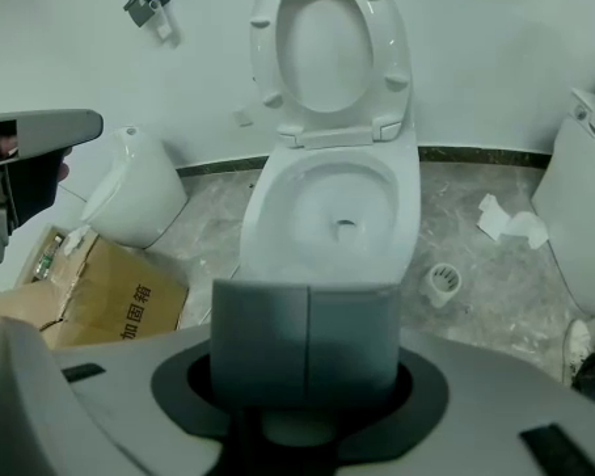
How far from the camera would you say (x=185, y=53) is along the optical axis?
592mm

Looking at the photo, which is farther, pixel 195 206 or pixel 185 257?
pixel 195 206

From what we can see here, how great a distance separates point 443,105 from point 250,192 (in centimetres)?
101.2

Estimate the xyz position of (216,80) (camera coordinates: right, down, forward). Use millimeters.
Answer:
(-380, -708, 704)

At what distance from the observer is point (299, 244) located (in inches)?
21.09

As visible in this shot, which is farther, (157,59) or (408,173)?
(157,59)

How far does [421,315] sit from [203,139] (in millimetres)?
1369

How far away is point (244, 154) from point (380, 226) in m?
0.944

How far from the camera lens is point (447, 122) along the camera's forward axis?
0.612m

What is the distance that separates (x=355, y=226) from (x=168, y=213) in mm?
1099

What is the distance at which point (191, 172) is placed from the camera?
1354 mm

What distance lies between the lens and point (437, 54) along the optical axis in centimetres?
41.0

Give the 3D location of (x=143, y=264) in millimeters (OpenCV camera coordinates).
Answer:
(-566, 109, 632)

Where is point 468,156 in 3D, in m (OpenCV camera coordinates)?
(0.803, -0.360, 0.694)

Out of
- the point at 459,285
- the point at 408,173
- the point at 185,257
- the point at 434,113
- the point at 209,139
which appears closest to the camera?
the point at 408,173

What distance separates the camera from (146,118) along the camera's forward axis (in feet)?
3.204

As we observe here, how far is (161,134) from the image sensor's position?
42.64 inches

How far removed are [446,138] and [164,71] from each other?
1397 millimetres

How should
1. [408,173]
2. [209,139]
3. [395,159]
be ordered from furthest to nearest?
[209,139]
[395,159]
[408,173]

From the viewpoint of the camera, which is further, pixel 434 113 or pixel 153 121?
pixel 153 121

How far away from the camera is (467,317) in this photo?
47.4 cm

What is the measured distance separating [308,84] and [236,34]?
499 millimetres

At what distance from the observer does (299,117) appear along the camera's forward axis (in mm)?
428
